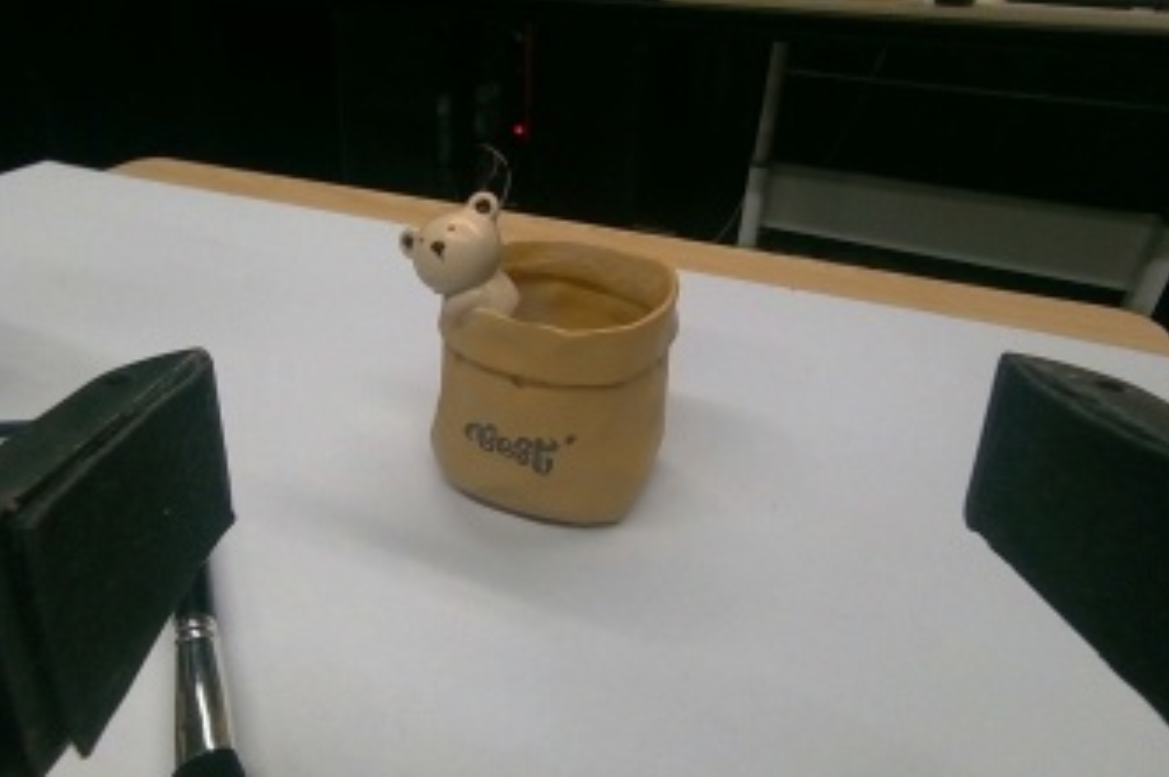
Edge to edge, how wide is the pouch, in cm? Roughly is fine.
Looks like 7 cm.
Can you tell me which is farther away, the brush handle or the pouch?
The pouch is the farther one.
